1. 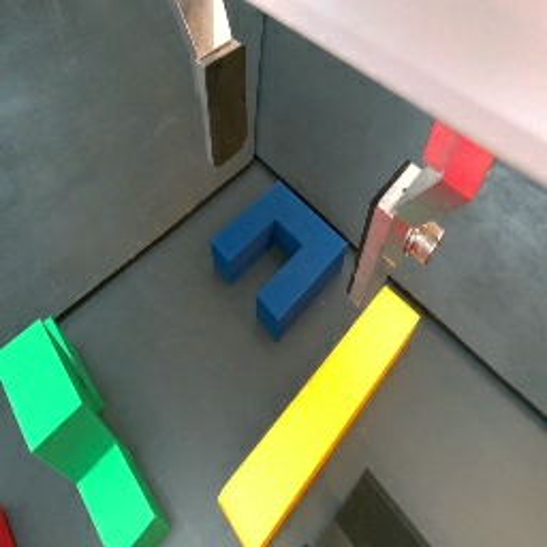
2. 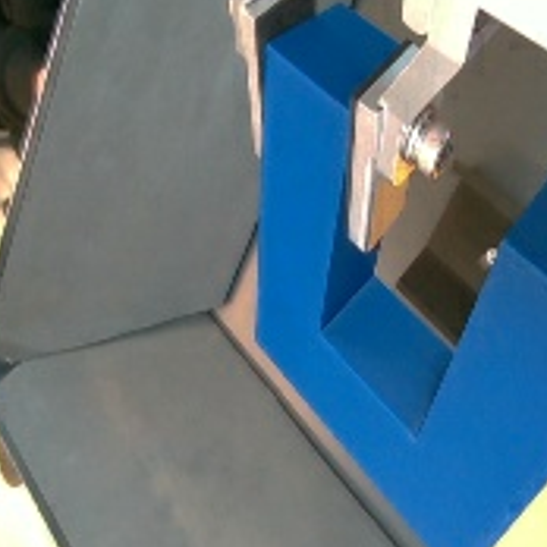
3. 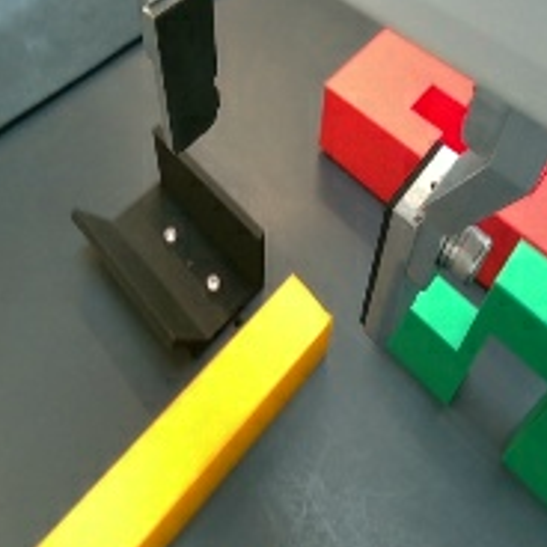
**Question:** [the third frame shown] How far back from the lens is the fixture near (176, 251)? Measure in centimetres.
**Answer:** About 36.5 centimeters

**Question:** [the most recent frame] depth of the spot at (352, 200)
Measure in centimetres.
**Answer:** About 40.5 centimeters

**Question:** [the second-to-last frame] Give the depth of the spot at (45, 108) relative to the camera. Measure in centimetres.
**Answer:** About 40.2 centimeters

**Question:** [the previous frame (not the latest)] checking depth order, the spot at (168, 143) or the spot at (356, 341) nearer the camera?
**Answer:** The spot at (356, 341)

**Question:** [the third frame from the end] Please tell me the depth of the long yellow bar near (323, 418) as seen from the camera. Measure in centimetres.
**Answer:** About 25.1 centimeters

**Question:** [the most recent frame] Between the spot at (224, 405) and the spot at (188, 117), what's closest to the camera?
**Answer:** The spot at (188, 117)

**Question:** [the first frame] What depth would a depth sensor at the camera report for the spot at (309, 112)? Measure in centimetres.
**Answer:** About 40.2 centimeters

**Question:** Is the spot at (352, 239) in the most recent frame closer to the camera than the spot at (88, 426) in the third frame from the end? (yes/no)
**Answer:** No

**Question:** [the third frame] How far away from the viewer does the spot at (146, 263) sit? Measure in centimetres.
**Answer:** About 35.7 centimeters

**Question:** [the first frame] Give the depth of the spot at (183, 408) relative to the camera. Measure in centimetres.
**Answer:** About 29.2 centimeters

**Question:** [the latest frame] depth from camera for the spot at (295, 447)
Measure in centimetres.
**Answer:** About 30.1 centimeters

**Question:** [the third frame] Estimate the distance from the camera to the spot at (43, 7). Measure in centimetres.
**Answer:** About 44.6 centimeters

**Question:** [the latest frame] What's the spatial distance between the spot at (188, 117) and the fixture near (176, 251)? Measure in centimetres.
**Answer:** About 19.7 centimeters

